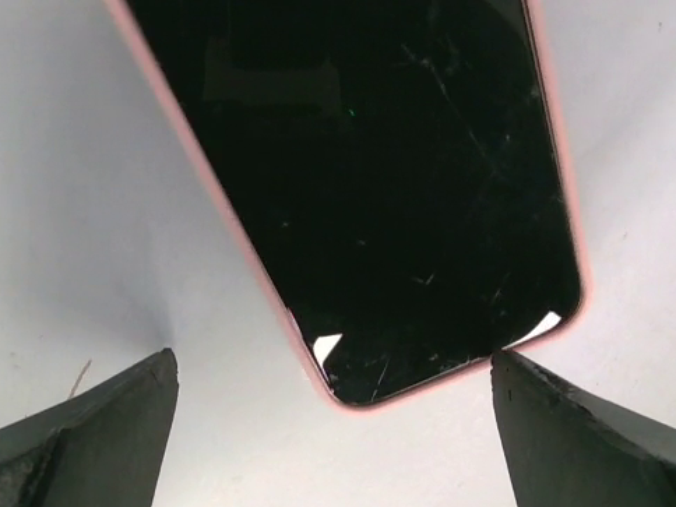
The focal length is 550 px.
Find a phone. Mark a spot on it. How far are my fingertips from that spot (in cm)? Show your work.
Where the fingertips would meet: at (331, 365), depth ≈ 14.9 cm
Phone: at (363, 101), depth ≈ 12.6 cm
Ahead = object depth − fingertip depth = 12.6 − 14.9 = -2.3 cm
Right of the fingertips ≈ 0.8 cm
Down from the fingertips ≈ -6.4 cm
Distance = √(ahead² + right² + down²) = √((-2.3)² + 0.8² + (-6.4)²) = 6.8 cm
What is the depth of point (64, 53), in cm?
11.8
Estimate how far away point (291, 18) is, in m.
0.115
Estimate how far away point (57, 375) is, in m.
0.155
